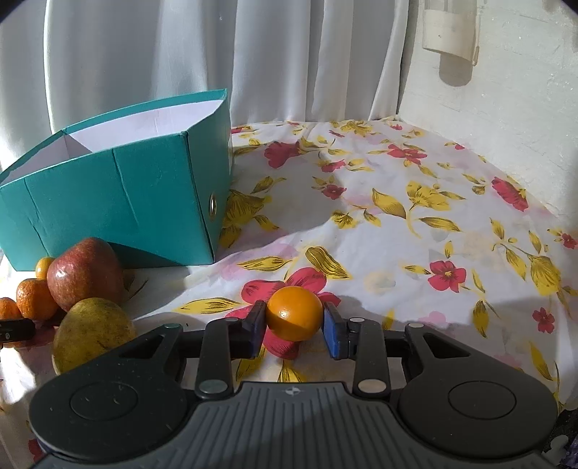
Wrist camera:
how far past the apple @ 84,274 is the spot at 483,107, depth-wise
(in mm) Return JSON. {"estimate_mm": 213}
I need to know which is nearer the camera, the box @ 108,201 or the spot at 331,244. Return JSON. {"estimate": "box @ 108,201"}
Depth to the spot at 72,189, please. (in mm) Return JSON. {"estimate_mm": 149}
Which lies at a shorter distance from the camera: the floral cloth @ 415,224 or the spot at 172,346? Return JSON. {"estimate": "spot at 172,346"}
